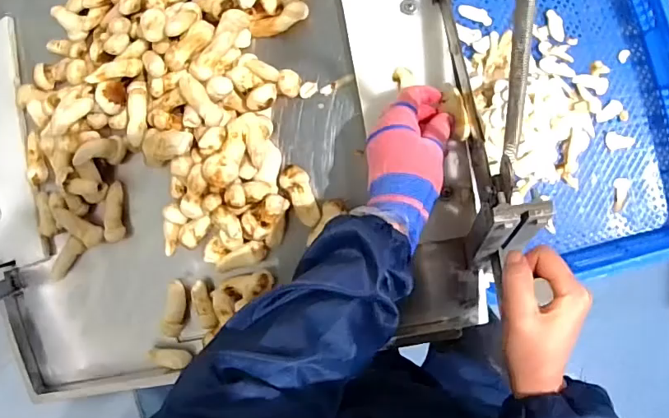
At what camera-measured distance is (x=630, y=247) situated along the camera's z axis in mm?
685

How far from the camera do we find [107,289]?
0.556 metres

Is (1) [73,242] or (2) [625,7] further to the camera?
(2) [625,7]

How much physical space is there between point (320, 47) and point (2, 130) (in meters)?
0.381

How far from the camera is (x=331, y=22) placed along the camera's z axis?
0.504 meters

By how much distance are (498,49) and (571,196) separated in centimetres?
25.1

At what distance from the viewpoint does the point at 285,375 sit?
32.6 cm

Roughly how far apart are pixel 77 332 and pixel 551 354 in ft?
1.747

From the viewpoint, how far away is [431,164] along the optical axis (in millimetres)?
421

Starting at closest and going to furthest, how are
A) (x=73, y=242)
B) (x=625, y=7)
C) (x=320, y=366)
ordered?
1. (x=320, y=366)
2. (x=73, y=242)
3. (x=625, y=7)

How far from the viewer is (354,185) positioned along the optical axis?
52.2cm

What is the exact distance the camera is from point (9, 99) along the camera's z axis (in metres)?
0.506

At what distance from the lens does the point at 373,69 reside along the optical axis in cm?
49.3

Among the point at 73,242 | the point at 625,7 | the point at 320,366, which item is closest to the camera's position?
the point at 320,366

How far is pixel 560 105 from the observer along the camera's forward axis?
2.269ft

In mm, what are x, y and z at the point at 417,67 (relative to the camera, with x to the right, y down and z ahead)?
(78, -143, 486)

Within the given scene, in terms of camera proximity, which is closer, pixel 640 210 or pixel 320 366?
pixel 320 366

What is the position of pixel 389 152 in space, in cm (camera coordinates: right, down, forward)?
(4.6, -4.9, 43.0)

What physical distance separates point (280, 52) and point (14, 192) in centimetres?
34.5

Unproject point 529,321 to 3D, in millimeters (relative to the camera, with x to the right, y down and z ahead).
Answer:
(129, 71, 312)

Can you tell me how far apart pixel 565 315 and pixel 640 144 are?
0.544 m

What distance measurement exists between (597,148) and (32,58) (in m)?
0.817
